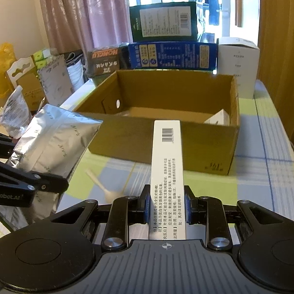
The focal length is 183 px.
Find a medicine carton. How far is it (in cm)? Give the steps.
Pixel: (167, 168)
Edges: (150, 180), (183, 180)
Apparent size = 183 - 150 = 33 px
Real size ≈ 2.3 cm
Distance = focal length * real size / apparent size = 183 * 2.3 / 33 = 12.8 cm
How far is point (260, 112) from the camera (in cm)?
51.2
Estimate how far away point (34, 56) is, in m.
1.14
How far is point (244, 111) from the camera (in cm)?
51.8
